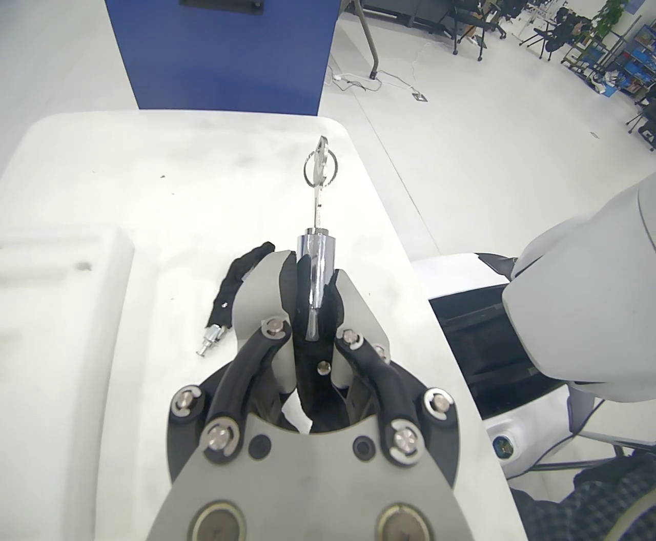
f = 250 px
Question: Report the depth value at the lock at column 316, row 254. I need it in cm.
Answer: 11.7 cm

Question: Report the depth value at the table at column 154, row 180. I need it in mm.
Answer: 369 mm

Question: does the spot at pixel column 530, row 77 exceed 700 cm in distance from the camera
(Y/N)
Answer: N

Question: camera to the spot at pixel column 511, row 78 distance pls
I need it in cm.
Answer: 304.6 cm

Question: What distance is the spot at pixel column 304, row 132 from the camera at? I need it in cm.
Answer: 50.0 cm

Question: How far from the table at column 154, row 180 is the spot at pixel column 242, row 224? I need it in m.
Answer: 0.159 m

